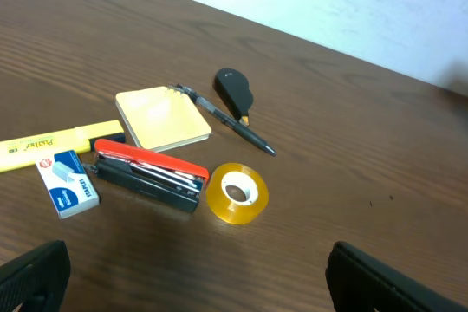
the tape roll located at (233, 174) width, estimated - 5 centimetres
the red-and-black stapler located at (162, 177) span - 9 centimetres
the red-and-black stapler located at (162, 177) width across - 4 centimetres
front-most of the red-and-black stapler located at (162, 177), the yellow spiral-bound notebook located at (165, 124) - the red-and-black stapler
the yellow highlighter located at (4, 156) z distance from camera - 22 centimetres
